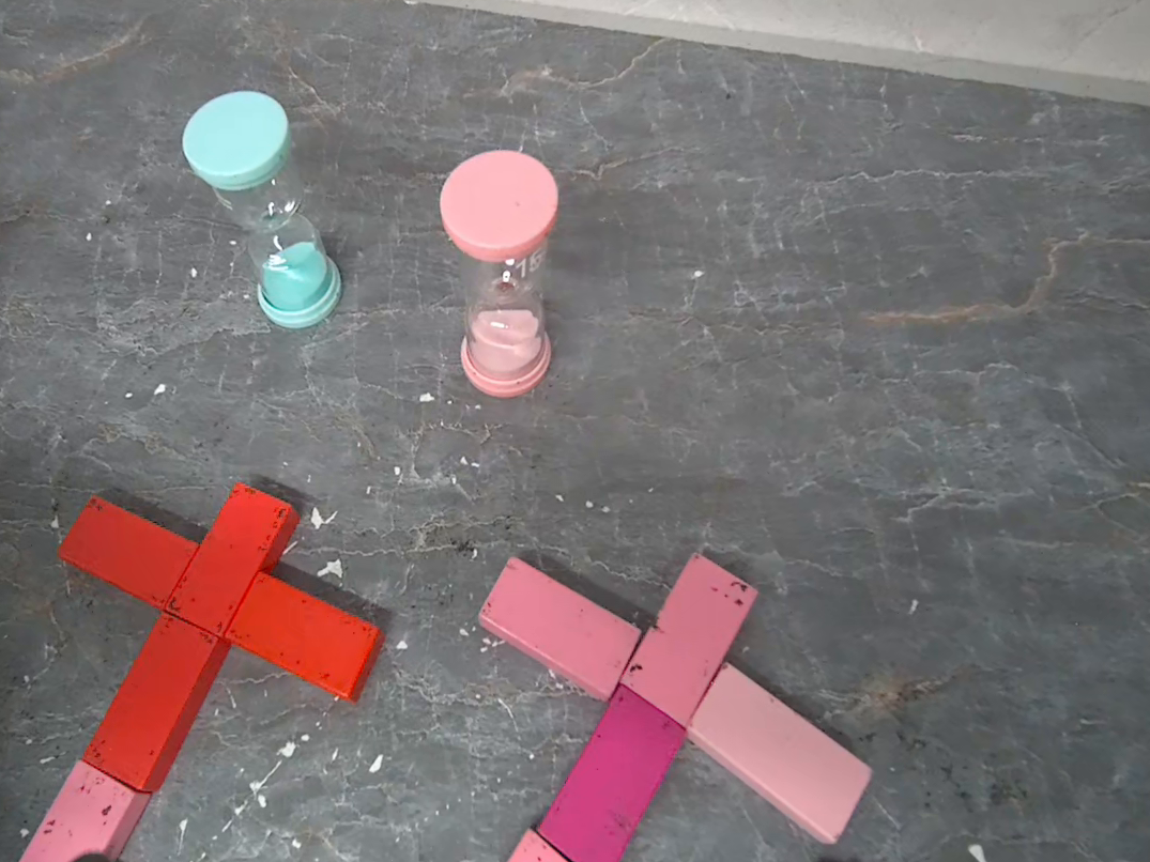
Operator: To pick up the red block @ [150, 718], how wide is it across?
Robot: approximately 3 cm
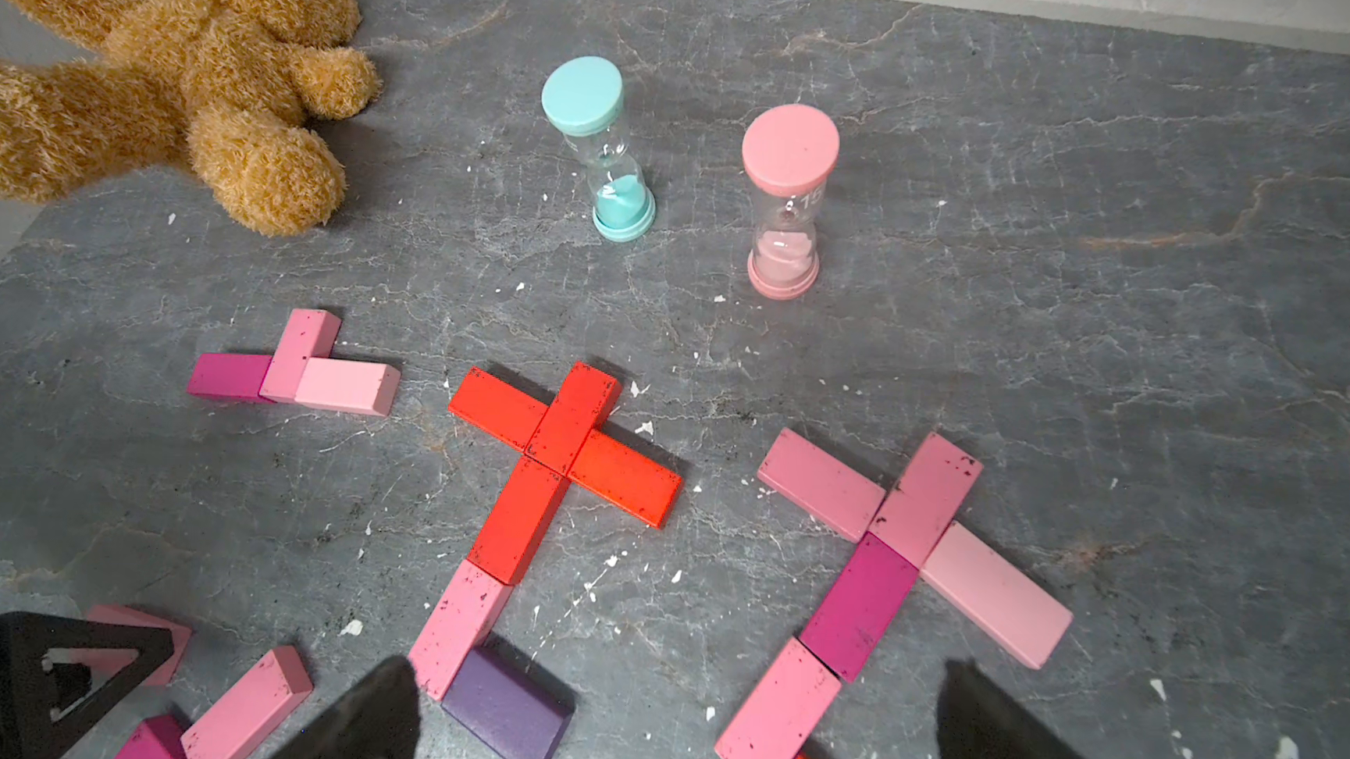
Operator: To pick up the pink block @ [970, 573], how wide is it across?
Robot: approximately 3 cm
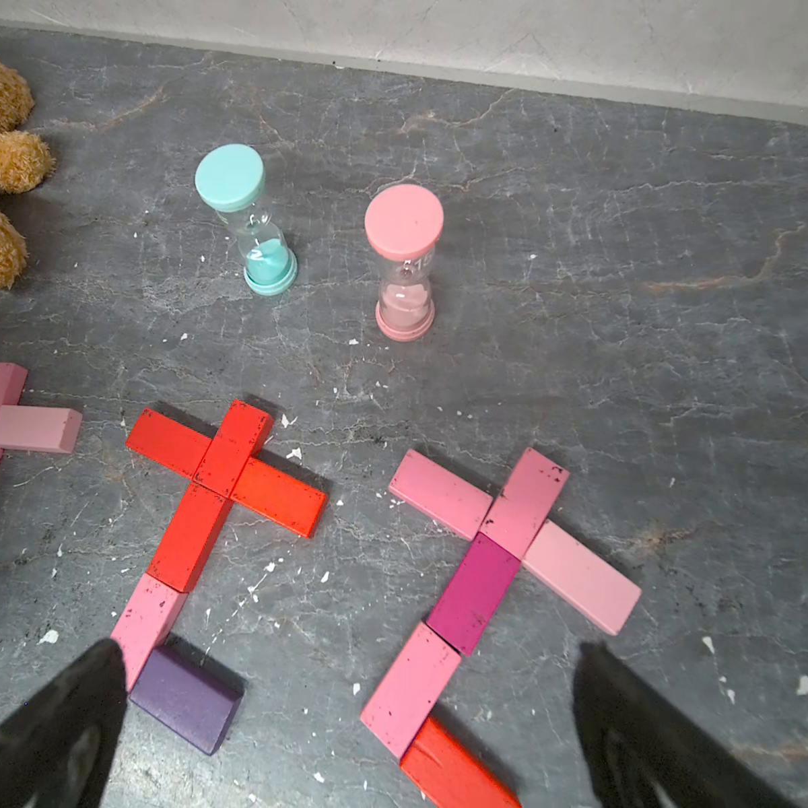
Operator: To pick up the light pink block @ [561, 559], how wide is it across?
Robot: approximately 3 cm
